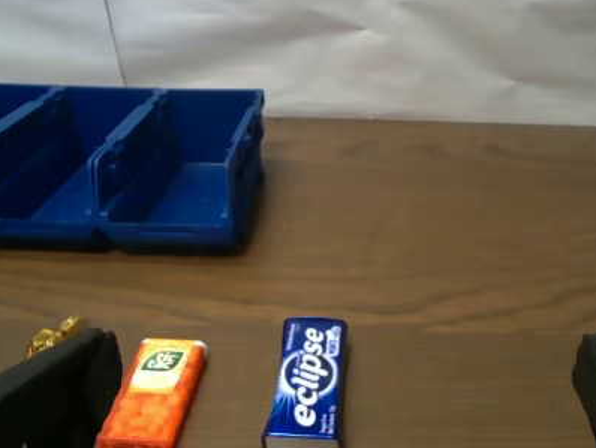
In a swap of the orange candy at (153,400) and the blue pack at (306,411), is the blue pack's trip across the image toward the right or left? Left
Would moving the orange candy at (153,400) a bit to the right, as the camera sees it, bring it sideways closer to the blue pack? Yes
